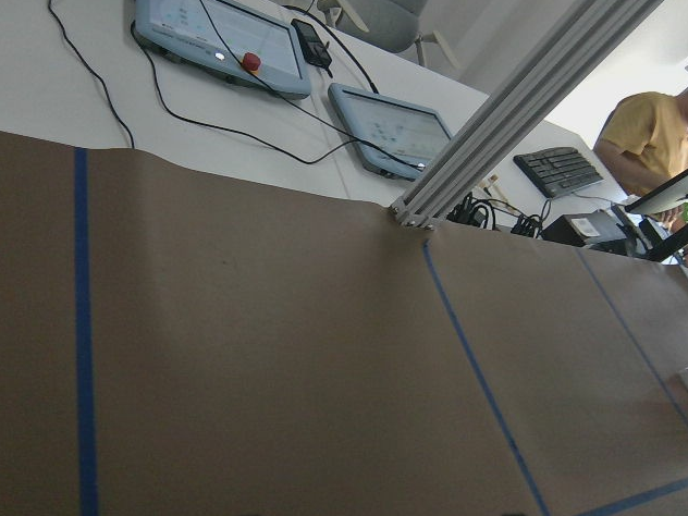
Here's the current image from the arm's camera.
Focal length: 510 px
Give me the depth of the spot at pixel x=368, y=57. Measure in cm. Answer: Roughly 100.3 centimeters from the viewpoint.
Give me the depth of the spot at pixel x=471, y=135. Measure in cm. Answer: Roughly 59.7 centimeters from the viewpoint.
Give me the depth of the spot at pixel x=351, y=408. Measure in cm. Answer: Roughly 41.4 centimeters from the viewpoint.
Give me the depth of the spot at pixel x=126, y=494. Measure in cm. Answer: Roughly 31.9 centimeters from the viewpoint.
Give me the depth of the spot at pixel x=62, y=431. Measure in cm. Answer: Roughly 32.6 centimeters from the viewpoint.
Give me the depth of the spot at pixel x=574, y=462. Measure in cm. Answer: Roughly 46.8 centimeters from the viewpoint.
